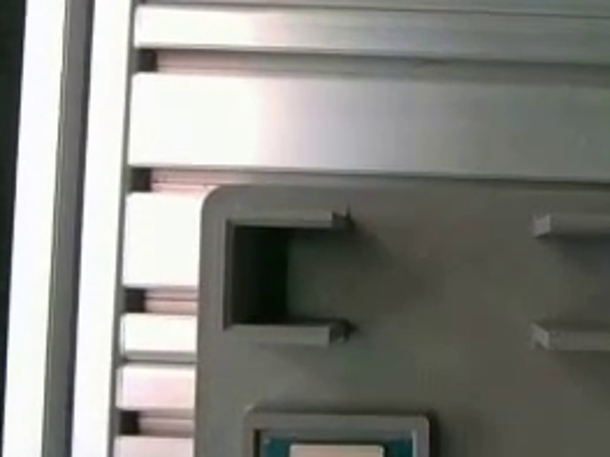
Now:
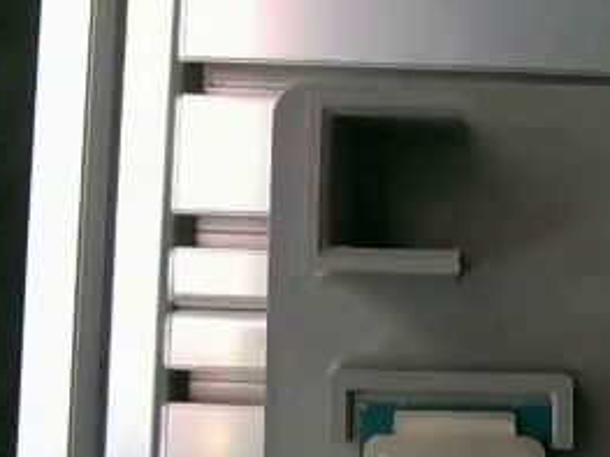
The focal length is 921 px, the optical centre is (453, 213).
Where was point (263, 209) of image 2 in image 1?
[193, 284]
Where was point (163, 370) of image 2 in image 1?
[116, 410]
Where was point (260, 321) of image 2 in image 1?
[192, 372]
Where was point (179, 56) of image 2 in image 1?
[129, 163]
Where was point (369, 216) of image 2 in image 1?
[272, 294]
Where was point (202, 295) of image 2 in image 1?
[148, 351]
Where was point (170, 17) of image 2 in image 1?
[121, 131]
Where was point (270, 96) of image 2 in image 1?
[201, 191]
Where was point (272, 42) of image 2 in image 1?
[203, 152]
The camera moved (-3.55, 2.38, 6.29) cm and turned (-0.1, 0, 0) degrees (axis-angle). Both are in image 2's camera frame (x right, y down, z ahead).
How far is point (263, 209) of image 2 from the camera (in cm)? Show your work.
Same point in image 1: (193, 284)
Lens distortion: small
Without the rotation = (193, 284) rotated by (0.1, 0, 0) degrees = (193, 282)
Shift in y = 282 - 209 = 73 px
Pixels from centre = 282 - 213 = 69 px
Depth = (focal length × move down - pixels from centre × move ahead) / shift = (921 × 2.38 - 69 × 6.29) / 73 = (2191.98 - 434.01) / 73 = 1757.97 / 73 = 24.1 cm
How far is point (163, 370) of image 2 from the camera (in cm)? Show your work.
Same point in image 1: (116, 410)
Lens distortion: small
Without the rotation = (116, 410) rotated by (0.1, 0, 0) degrees = (116, 408)
Shift in x = 116 - 163 = -47 px
Pixels from centre = 116 - 453 = -337 px
Depth = (focal length × move right - pixels from centre × move ahead) / shift = (921 × (-3.55) - (-337) × 6.29) / (-47) = (-3269.55 - (-2119.73)) / (-47) = -1149.82 / (-47) = 24.5 cm
